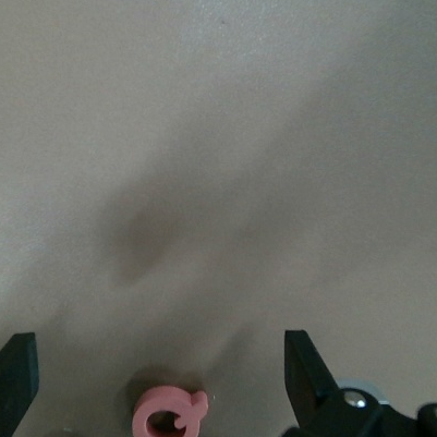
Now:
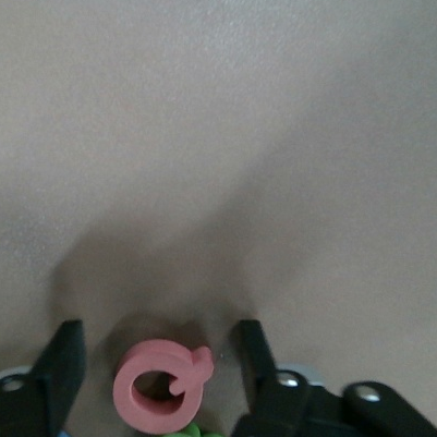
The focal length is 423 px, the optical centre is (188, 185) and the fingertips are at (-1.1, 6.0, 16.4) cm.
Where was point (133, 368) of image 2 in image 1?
[146, 409]
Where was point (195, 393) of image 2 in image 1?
[194, 427]
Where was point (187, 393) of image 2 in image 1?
[188, 427]
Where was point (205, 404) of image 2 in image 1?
[203, 435]
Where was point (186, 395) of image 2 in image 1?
[187, 428]
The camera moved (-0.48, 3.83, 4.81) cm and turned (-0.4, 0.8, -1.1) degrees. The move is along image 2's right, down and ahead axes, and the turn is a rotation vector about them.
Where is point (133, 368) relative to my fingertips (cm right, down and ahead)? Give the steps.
In image 1: (146, 409)
Lens distortion: small
Without the rotation = (146, 409) rotated by (0.4, -0.8, 1.1) degrees = (136, 405)
Shift in y = 405 - 368 = 37 px
Pixels from centre = 405 - 185 = 220 px
Depth = (focal length × move down - pixels from centre × move ahead) / shift = (423 × 3.83 - 220 × 4.81) / 37 = (1620.09 - 1058.2) / 37 = 561.89 / 37 = 15.2 cm
Right of the camera = (x - centre x) × depth / focal length = (133 - 188) × 15.2 / 423 = -2.0 cm
Down from the camera = (y - centre y) × depth / focal length = (368 - 185) × 15.2 / 423 = 6.6 cm
Offset = (right, down, depth) - fingertips = (-2.0, 6.6, 15.2) - (-1.1, 6.0, 16.4) = (-0.9, 0.6, -1.2) cm
Would the fingertips close on that exact spot? yes
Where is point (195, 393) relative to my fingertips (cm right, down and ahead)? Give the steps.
In image 1: (194, 427)
Lens distortion: small
Without the rotation = (194, 427) rotated by (0.4, -0.8, 1.1) degrees = (183, 423)
Shift in y = 423 - 393 = 30 px
Pixels from centre = 423 - 185 = 238 px
Depth = (focal length × move down - pixels from centre × move ahead) / shift = (423 × 3.83 - 238 × 4.81) / 30 = (1620.09 - 1144.78) / 30 = 475.31 / 30 = 15.8 cm
Right of the camera = (x - centre x) × depth / focal length = (195 - 188) × 15.8 / 423 = 0.3 cm
Down from the camera = (y - centre y) × depth / focal length = (393 - 185) × 15.8 / 423 = 7.8 cm
Offset = (right, down, depth) - fingertips = (0.3, 7.8, 15.8) - (-1.1, 6.0, 16.4) = (1.4, 1.8, -0.6) cm
Would the fingertips close on that exact spot? no
